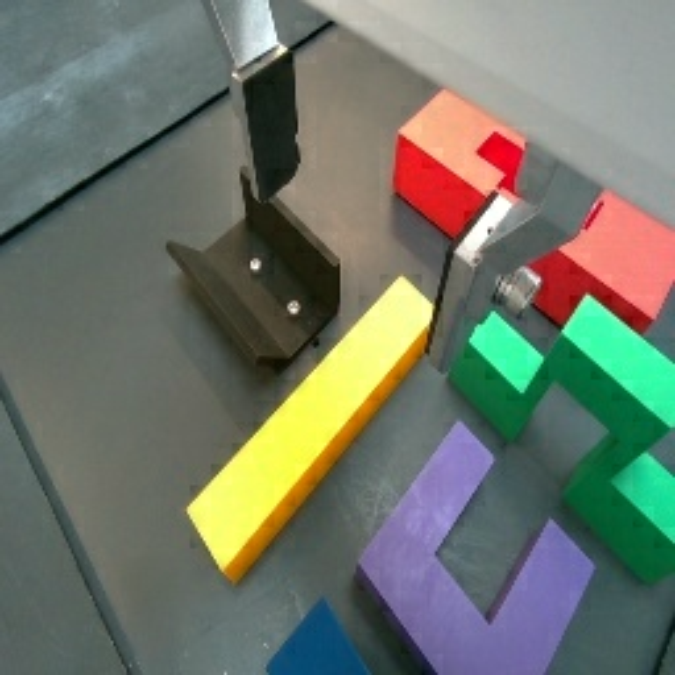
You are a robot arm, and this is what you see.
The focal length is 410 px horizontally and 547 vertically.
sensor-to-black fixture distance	357 mm
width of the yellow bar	50 mm
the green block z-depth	229 mm
